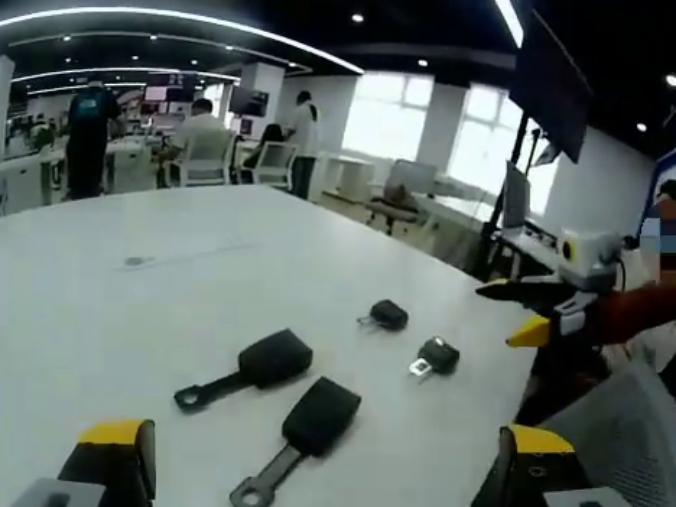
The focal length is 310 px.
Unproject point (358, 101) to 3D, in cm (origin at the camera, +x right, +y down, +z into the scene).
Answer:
(41.4, -286.5, 528.4)

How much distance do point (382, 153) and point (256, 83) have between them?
117.36 inches

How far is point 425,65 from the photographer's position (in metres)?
4.294

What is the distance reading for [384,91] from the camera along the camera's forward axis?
4.937 meters

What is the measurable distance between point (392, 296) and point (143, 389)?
0.421m

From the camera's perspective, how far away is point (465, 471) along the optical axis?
0.229m

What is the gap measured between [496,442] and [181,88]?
6362mm

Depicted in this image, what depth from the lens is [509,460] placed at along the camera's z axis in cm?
7.3

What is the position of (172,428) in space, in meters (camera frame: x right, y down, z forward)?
(-0.146, 0.151, 0.210)

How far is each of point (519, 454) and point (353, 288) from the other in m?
0.462

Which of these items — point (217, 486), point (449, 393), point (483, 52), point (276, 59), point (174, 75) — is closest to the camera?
point (217, 486)

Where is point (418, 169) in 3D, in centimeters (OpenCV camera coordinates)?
(87.7, -92.7, 320.9)

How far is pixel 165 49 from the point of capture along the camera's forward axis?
4277 millimetres

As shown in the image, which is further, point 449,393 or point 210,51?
point 210,51

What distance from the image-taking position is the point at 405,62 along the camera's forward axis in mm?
4448

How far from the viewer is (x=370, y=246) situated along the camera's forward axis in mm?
759

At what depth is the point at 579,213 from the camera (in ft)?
10.352

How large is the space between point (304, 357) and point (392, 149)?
16.952 ft

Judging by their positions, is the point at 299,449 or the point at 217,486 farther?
the point at 299,449

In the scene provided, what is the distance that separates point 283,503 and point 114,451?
0.588 feet

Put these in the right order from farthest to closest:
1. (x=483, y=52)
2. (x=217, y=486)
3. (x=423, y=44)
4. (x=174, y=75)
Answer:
(x=174, y=75)
(x=423, y=44)
(x=483, y=52)
(x=217, y=486)

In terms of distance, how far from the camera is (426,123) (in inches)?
180.17

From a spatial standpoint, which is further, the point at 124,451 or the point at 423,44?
the point at 423,44
